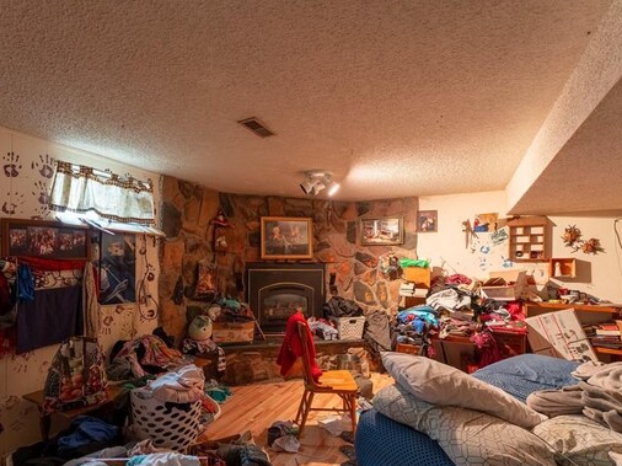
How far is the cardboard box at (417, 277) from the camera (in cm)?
405.5
